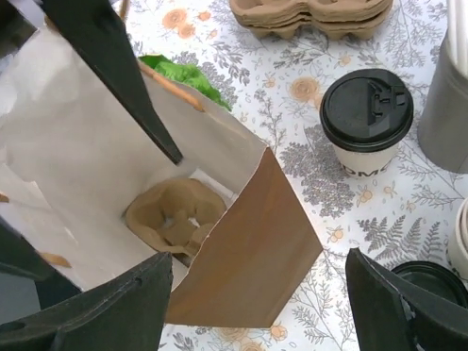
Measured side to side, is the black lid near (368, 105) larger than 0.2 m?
No

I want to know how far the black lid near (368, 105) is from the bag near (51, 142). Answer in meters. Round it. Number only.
0.29

